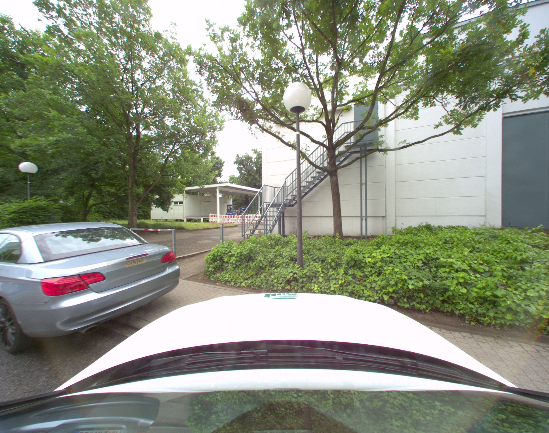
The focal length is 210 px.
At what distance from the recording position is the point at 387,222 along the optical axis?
9286 mm

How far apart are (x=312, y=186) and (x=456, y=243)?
7.08m

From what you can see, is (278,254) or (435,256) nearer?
(435,256)

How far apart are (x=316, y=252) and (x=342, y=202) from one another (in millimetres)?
5603

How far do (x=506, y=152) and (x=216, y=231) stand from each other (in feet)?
52.6

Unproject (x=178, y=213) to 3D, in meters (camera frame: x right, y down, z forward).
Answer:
(-13.35, -0.26, 27.35)

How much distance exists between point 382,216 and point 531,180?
4951 millimetres

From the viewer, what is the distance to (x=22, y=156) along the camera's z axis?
1366cm

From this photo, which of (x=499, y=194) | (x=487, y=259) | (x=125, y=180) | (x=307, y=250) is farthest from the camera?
(x=125, y=180)

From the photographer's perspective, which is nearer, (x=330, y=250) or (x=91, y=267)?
(x=91, y=267)

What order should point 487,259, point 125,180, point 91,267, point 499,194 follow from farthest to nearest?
point 125,180 > point 499,194 > point 487,259 > point 91,267

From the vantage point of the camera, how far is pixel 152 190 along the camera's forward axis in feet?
48.6

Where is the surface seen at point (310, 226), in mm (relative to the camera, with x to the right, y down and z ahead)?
(1665, 593, 10705)

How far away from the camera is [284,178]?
11249 millimetres

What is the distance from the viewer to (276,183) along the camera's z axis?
11446mm

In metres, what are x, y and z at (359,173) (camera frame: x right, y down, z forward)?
(3.84, -1.96, 9.69)

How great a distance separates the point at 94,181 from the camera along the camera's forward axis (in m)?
11.4

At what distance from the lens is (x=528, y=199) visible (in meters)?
7.47

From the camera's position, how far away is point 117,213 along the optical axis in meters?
31.9

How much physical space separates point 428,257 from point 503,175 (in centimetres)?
764

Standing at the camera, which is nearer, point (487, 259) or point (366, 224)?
point (487, 259)

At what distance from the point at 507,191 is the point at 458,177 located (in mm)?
1535

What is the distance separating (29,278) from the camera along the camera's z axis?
7.65 feet
